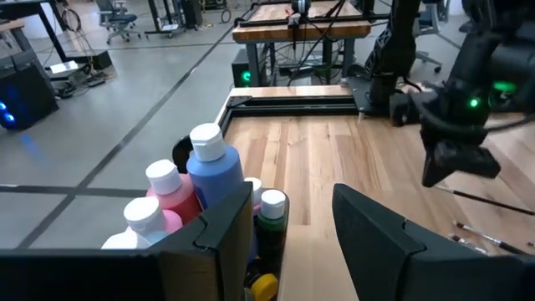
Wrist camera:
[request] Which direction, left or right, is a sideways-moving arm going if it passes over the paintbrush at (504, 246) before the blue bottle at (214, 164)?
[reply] Left
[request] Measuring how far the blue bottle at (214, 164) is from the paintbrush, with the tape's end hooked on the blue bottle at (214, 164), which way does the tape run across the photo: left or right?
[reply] Right
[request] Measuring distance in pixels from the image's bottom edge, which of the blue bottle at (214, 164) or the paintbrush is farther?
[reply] The blue bottle
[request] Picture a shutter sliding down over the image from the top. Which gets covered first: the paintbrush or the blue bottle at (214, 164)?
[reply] The blue bottle
